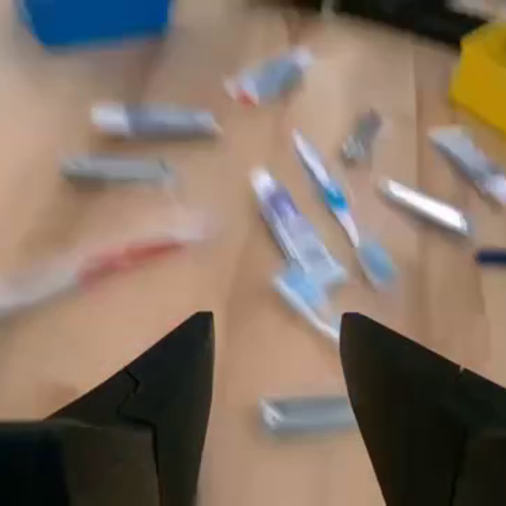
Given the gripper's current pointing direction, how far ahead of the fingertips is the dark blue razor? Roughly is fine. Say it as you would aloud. two hundred forty-six millimetres
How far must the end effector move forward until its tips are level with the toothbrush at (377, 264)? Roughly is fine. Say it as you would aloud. two hundred fifteen millimetres
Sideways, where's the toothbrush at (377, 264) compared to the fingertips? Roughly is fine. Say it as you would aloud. ninety-one millimetres to the right
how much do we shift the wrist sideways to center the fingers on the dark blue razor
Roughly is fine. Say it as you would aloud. one hundred ninety-three millimetres to the right
